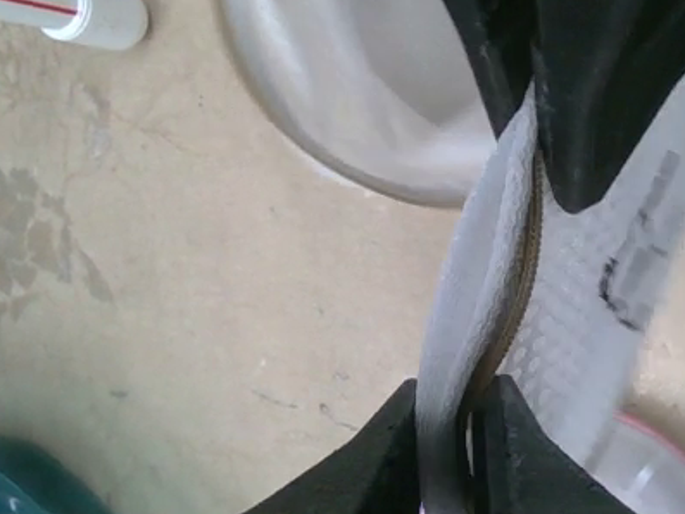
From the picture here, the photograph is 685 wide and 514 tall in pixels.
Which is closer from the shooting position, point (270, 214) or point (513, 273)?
point (513, 273)

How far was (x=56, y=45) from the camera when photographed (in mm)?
437

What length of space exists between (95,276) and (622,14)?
0.403 metres

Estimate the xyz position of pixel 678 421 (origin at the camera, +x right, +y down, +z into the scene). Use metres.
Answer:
(0.156, 0.077, 0.321)

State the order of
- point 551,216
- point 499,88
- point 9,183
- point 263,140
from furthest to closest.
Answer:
1. point 9,183
2. point 263,140
3. point 551,216
4. point 499,88

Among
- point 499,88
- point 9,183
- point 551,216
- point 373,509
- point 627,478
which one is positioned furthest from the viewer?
point 9,183

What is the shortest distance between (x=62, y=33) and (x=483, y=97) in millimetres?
302

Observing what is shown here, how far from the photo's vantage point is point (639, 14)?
8.2 centimetres

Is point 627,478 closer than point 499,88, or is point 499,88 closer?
point 499,88

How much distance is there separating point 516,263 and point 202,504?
364mm

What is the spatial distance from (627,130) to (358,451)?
0.210 ft

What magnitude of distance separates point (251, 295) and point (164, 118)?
10.3cm

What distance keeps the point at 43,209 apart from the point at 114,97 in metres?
0.079

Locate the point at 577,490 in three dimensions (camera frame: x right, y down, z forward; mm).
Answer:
(28, 28, 85)

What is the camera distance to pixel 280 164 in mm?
390

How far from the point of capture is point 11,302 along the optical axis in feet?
1.551

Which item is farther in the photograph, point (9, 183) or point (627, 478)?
point (9, 183)

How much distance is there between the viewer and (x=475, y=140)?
1.026 feet

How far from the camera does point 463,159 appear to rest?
0.314 metres

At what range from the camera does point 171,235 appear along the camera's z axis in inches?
16.62

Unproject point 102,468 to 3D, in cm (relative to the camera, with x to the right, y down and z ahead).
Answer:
(-13.4, 12.2, 46.2)

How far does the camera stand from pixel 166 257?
42.5 centimetres

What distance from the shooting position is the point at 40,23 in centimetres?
35.6
